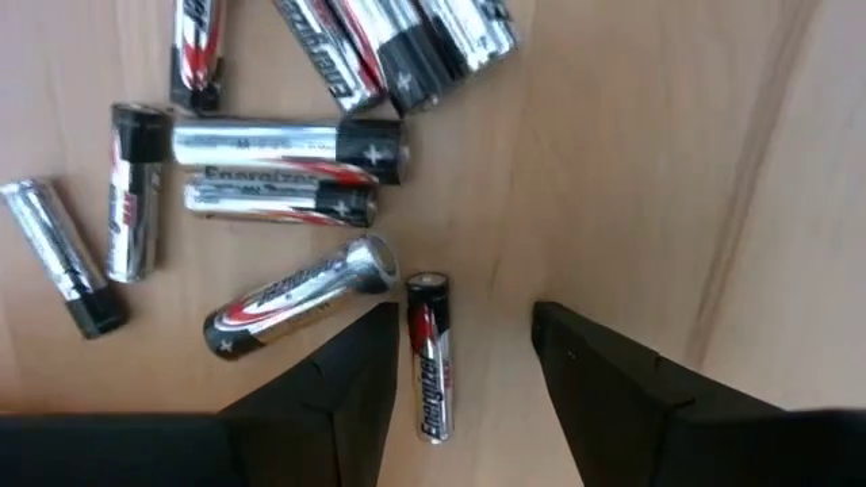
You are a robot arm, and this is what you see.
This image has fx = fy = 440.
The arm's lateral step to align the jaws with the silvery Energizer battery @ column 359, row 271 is 2.6 cm to the left.
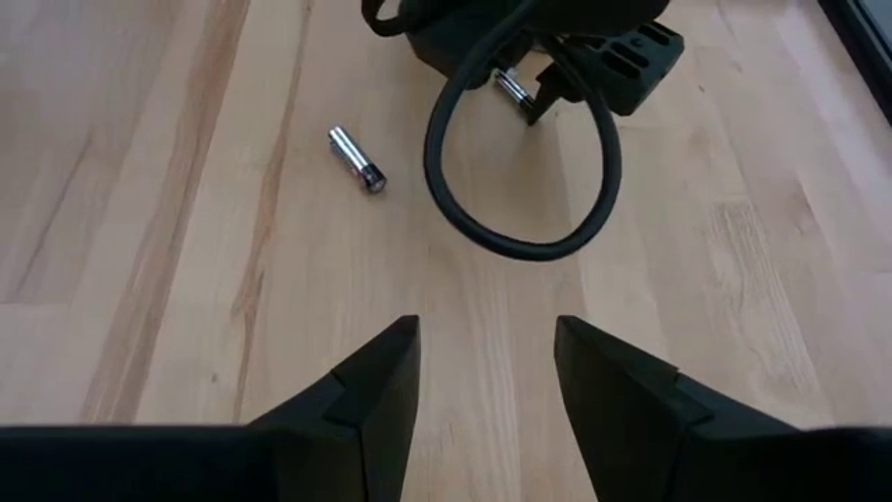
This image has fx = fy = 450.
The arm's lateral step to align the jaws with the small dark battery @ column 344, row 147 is 7.6 cm to the left.
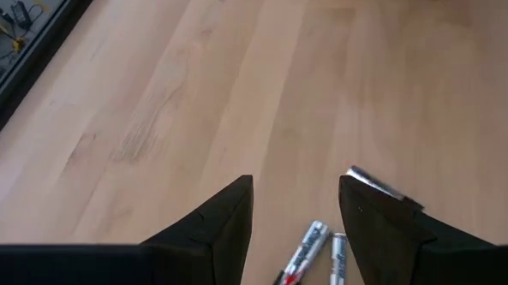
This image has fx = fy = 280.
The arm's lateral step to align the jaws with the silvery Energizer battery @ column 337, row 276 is 2.6 cm to the right.
